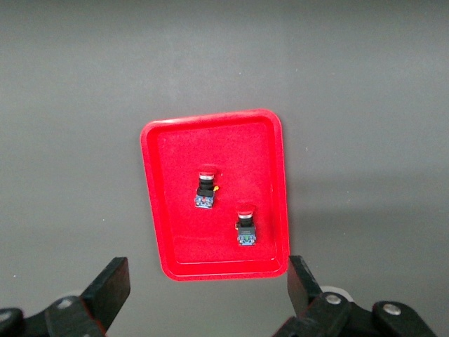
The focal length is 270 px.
**Question:** Is the gripper currently to the right of the red tray at pixel (158, 210), so that it must move left? True or false?
**Answer:** true

